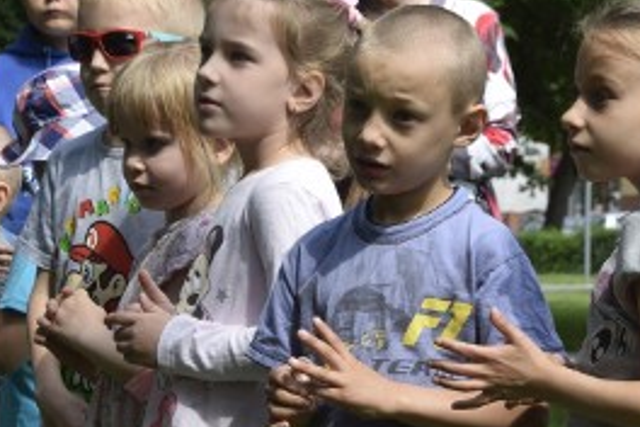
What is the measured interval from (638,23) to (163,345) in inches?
40.2

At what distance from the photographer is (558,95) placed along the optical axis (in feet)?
61.6

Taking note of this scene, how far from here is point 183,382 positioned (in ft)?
12.0

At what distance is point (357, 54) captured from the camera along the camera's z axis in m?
3.33

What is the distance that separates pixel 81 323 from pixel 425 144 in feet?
2.93

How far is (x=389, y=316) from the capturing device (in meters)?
3.29

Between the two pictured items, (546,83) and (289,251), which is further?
(546,83)

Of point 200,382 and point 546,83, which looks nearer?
point 200,382

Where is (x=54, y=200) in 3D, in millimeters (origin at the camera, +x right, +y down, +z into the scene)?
(-581, -29, 4354)

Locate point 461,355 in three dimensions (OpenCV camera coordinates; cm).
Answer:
(22, 22, 302)

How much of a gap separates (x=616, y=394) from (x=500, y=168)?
6.21ft

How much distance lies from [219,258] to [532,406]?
769mm

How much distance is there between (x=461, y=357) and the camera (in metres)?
3.08

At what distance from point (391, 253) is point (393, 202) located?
0.37ft

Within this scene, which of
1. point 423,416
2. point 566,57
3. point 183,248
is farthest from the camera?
point 566,57

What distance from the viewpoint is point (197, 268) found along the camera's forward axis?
3.81 metres

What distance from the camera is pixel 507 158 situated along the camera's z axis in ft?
16.6

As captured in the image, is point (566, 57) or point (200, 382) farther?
point (566, 57)

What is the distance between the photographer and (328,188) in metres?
3.69

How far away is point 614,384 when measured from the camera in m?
3.11

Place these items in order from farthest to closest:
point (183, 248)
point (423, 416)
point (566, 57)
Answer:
1. point (566, 57)
2. point (183, 248)
3. point (423, 416)

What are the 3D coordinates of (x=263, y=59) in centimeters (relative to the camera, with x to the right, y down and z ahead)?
(-11, -29, 367)

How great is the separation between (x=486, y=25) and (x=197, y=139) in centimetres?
154
